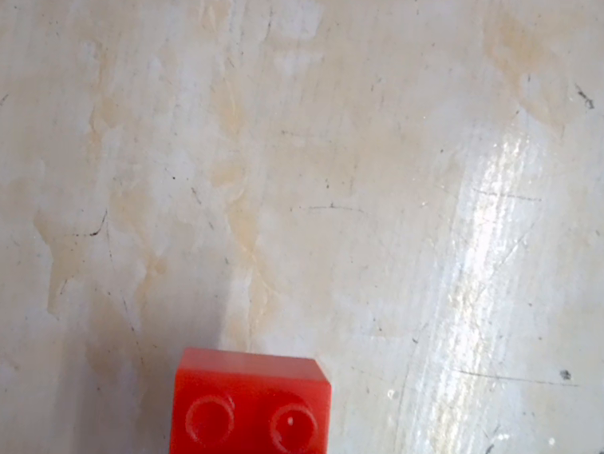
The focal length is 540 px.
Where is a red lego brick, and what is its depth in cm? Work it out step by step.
Location: (252, 402)
Opposite edges: (174, 404), (328, 415)
Size in the image = √((328 − 174)² + (415 − 404)²) = 154 px
True size ≈ 3.1 cm
Distance from the camera = focal length × true size / size in the image = 540 × 3.1 / 154 = 10.9 cm
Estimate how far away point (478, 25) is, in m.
0.17
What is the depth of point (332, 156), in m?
0.17
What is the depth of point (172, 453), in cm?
10.4
